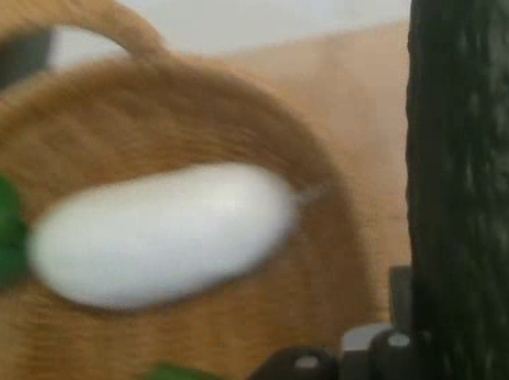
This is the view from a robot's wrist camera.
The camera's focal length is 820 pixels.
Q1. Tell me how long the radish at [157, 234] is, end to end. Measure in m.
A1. Roughly 0.132 m at its longest.

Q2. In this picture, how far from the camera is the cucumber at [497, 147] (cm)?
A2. Its depth is about 14.5 cm.

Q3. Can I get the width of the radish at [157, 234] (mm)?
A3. My estimate is 60 mm.

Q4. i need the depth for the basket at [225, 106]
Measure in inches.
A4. Roughly 15.6 in from the viewpoint.

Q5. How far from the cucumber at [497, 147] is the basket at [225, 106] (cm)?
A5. They're about 26.5 cm apart.

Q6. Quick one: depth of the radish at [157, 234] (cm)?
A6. 37.2 cm, roughly.

